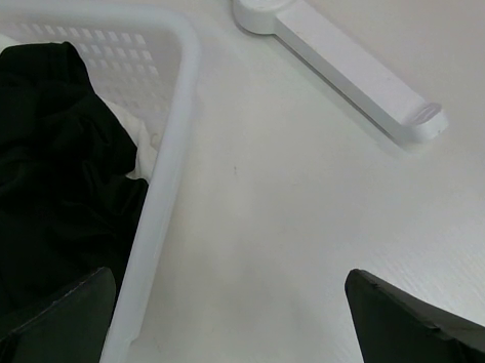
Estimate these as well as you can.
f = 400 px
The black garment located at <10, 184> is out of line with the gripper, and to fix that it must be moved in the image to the right.
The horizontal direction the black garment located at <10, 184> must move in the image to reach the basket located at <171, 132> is right.
